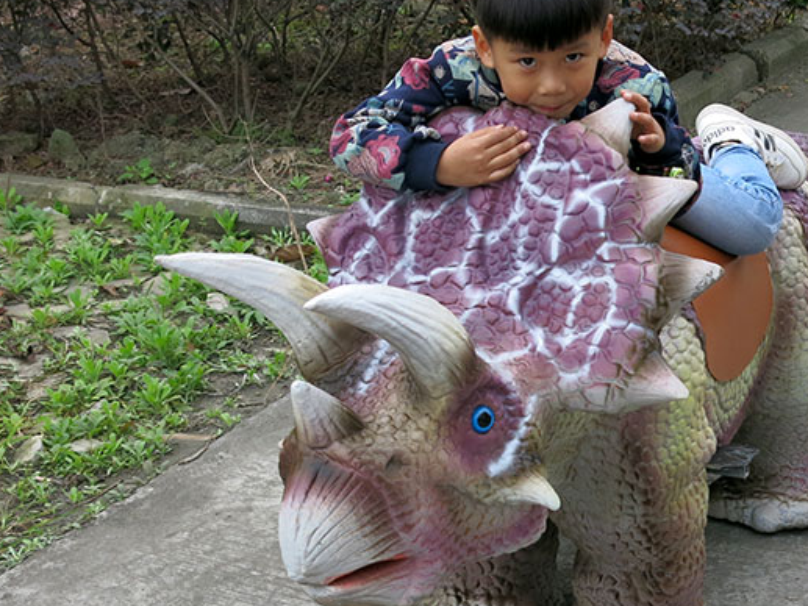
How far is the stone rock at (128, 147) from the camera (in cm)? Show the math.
Endpoints: (92, 152), (163, 146)
True size ≈ 30.0 cm
Apparent size = √((163 − 92)² + (152 − 146)²) = 71 px
Focal length ≈ 1450 px
Distance = focal length × true size / apparent size = 1450 × 30.0 / 71 = 612.7 cm
